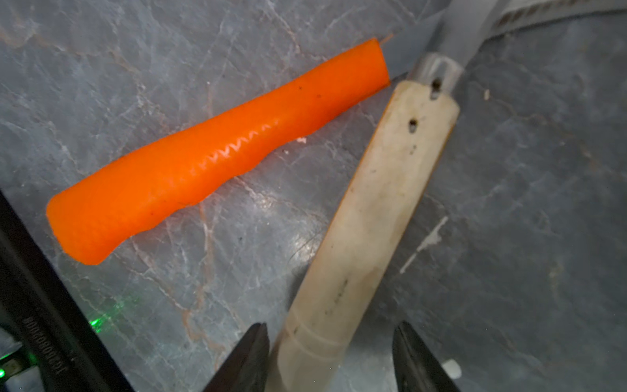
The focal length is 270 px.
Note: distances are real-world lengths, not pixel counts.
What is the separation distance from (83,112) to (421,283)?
172mm

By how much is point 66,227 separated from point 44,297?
78 millimetres

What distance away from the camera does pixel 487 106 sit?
8.3 cm

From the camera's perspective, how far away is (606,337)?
0.081 meters

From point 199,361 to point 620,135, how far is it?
18.1cm

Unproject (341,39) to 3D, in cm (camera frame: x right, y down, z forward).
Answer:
(1.1, -5.4, 9.5)

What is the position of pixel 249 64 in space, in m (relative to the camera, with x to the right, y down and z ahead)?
(-0.026, -0.050, 0.108)

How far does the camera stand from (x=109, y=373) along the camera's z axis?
0.498 feet

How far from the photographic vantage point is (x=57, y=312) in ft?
0.516

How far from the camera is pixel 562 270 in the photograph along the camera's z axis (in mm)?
82

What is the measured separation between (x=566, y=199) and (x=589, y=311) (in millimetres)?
35

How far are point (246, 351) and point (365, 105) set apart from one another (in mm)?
85

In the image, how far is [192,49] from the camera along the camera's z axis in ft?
0.376

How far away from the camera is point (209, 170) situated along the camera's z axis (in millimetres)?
101

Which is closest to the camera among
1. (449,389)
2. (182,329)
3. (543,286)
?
(449,389)

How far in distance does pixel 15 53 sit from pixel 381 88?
7.49 inches

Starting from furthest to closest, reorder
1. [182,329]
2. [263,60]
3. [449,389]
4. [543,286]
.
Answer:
[182,329], [263,60], [543,286], [449,389]

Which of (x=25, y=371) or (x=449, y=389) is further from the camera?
(x=25, y=371)

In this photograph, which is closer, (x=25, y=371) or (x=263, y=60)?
(x=263, y=60)

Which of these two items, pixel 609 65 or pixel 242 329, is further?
pixel 242 329

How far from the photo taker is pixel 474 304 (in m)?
0.092

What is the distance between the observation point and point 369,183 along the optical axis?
7.7 centimetres

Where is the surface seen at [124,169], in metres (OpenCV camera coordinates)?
(-0.074, -0.010, 0.109)
